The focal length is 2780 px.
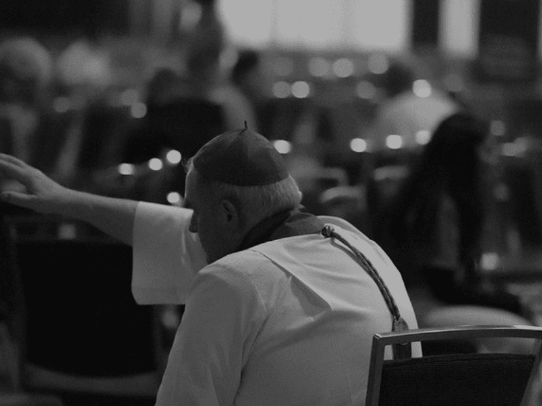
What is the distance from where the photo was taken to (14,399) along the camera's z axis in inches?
279

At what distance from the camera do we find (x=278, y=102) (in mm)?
18909

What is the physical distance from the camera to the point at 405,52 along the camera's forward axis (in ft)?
98.9

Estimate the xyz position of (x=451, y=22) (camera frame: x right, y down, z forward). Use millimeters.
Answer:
(2096, -2104, 32316)

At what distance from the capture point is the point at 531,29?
1659 cm

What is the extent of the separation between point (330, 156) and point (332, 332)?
785cm

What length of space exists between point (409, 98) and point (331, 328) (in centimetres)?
1177

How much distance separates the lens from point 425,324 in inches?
347

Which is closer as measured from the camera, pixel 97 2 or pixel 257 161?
pixel 257 161

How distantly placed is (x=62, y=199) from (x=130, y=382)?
6.36ft

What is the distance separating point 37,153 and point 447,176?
4.96 meters

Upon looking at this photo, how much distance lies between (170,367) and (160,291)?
1.44 meters

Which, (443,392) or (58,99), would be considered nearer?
(443,392)

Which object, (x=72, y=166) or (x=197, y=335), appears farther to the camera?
(x=72, y=166)

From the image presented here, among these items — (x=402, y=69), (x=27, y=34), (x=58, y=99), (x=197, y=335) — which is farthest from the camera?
(x=27, y=34)

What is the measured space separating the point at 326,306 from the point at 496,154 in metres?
7.03

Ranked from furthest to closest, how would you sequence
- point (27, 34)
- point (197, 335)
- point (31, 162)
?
point (27, 34) > point (31, 162) > point (197, 335)

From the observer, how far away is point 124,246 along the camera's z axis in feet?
24.9

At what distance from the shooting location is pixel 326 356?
4.83m

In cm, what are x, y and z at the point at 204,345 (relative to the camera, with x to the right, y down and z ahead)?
(-11, 24, 462)

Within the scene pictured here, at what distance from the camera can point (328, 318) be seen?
15.8 ft

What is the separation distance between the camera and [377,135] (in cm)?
1657

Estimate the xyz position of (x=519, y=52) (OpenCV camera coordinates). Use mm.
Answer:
(1492, -900, 16665)
